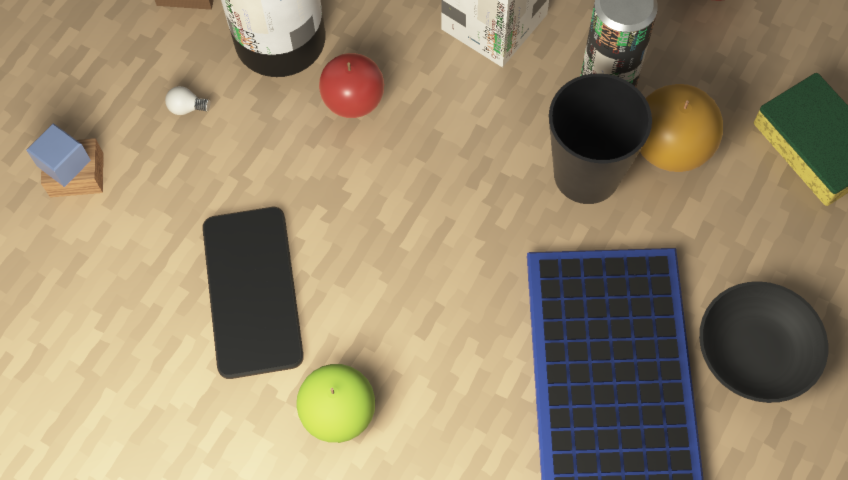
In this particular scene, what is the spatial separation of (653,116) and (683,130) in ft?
0.096

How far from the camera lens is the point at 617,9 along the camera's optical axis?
102.8cm

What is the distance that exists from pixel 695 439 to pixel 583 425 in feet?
0.301

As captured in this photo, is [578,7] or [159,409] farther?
[578,7]

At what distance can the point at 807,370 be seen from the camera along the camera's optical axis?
1.023 meters

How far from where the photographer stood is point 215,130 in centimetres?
114.0

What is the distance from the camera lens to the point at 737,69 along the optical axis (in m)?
1.158

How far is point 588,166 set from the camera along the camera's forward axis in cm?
101.4

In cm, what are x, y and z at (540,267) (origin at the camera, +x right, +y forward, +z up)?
(10.1, 106.1, -2.4)

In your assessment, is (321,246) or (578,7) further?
(578,7)

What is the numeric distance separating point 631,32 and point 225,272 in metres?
0.404

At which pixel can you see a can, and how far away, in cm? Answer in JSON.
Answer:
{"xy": [619, 38], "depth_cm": 103.4}

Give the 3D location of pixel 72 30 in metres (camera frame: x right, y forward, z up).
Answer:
(-0.340, 1.187, 0.203)

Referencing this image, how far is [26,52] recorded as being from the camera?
1178mm

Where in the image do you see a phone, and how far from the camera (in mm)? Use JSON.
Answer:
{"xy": [252, 293], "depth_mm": 1065}

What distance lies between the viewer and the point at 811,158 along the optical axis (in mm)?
1084

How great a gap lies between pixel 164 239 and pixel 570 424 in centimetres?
39.4

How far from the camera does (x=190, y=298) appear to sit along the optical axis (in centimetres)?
107.3

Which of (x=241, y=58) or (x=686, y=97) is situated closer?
(x=686, y=97)
